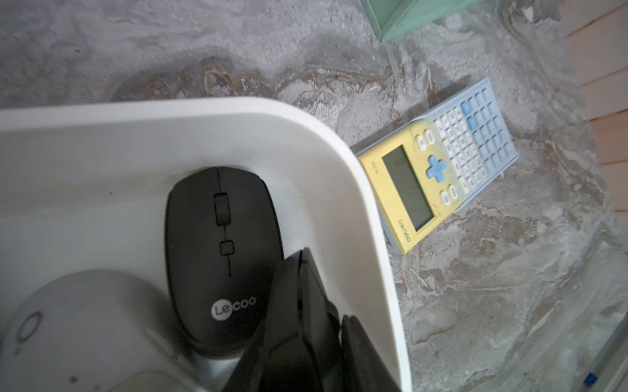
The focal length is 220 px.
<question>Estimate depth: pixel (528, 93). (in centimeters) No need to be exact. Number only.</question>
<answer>25</answer>
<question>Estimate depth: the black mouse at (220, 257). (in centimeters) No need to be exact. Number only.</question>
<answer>10</answer>
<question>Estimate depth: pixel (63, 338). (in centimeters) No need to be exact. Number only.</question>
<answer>9</answer>
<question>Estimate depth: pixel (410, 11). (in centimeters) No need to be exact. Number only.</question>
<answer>16</answer>
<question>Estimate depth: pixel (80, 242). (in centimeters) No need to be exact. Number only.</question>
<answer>11</answer>
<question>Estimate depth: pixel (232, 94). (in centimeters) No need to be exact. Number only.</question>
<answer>14</answer>
